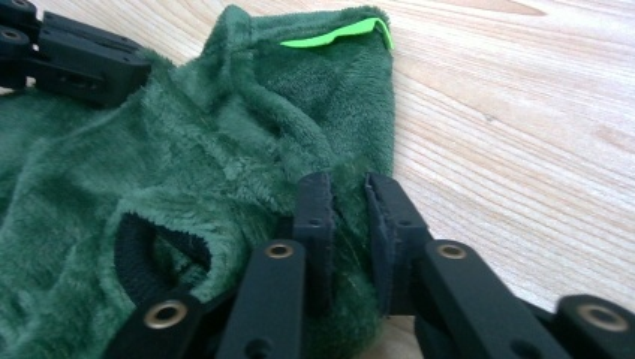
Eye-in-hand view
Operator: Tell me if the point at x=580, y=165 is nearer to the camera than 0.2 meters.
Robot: Yes.
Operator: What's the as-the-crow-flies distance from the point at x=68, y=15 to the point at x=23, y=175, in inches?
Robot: Around 6.8 inches.
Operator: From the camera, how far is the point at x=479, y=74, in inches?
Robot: Around 5.3 inches.
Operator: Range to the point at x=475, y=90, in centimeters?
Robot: Around 13.1 centimeters.
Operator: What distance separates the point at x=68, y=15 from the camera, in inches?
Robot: Around 8.2 inches.
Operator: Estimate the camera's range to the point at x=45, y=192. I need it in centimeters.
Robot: Around 9.2 centimeters.
